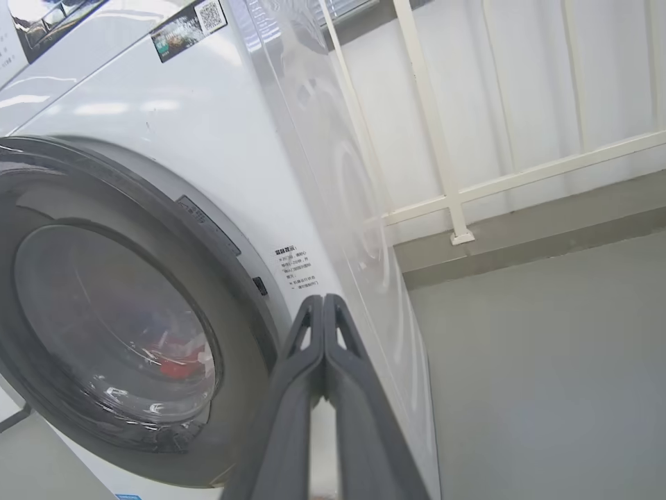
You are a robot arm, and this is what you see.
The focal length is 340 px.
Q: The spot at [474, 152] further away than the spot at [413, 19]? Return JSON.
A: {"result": true}
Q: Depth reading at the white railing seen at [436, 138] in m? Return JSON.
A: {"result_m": 0.990}
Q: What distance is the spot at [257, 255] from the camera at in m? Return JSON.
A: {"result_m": 0.314}
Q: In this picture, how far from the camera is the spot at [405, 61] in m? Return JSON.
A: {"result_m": 0.980}
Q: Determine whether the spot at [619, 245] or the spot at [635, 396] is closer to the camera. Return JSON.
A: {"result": "spot at [635, 396]"}
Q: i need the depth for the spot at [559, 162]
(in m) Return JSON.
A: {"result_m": 0.994}
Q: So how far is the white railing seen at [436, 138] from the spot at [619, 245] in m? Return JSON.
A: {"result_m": 0.559}
